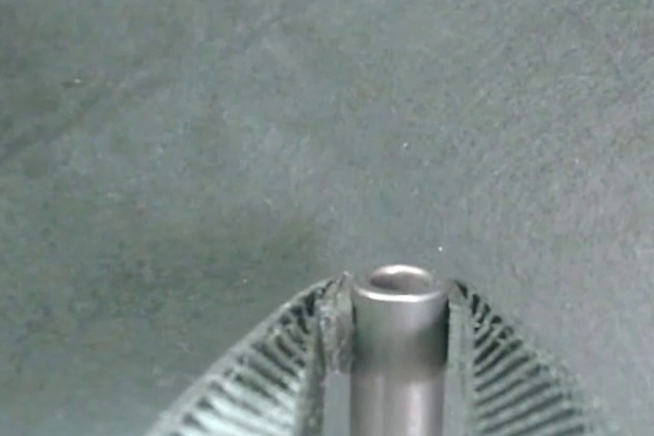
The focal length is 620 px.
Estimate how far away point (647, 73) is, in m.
0.18
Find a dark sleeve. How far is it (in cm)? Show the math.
Location: (394, 405)
Endpoints: (351, 368), (446, 368)
Apparent size = 446 - 351 = 95 px
Actual size ~ 1.9 cm
Depth = focal length * actual size / apparent size = 620 * 1.9 / 95 = 12.4 cm
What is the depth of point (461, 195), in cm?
18.3
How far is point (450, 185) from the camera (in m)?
0.18
